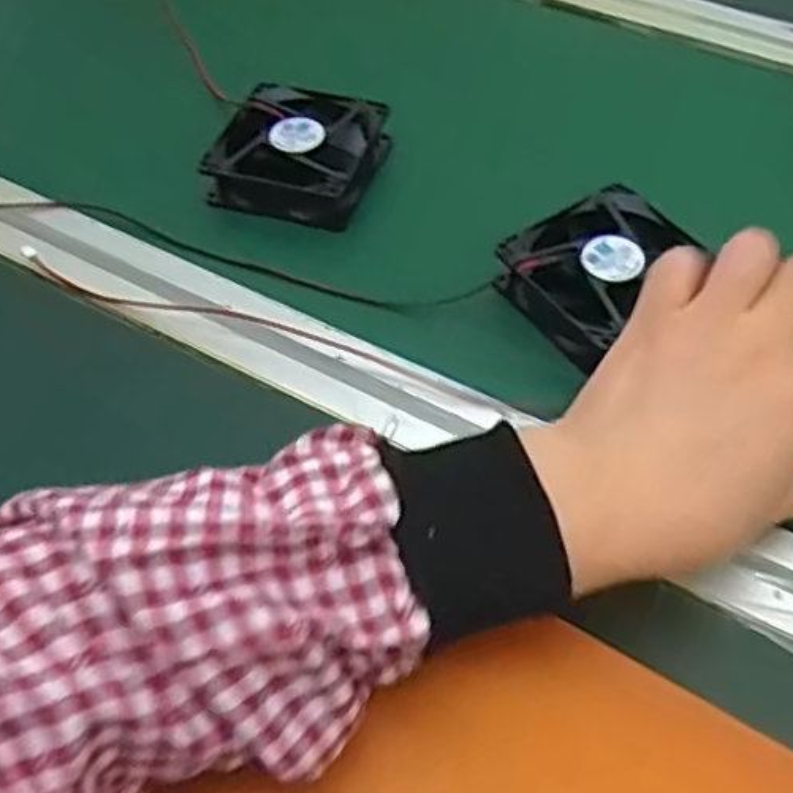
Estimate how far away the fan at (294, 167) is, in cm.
51.6
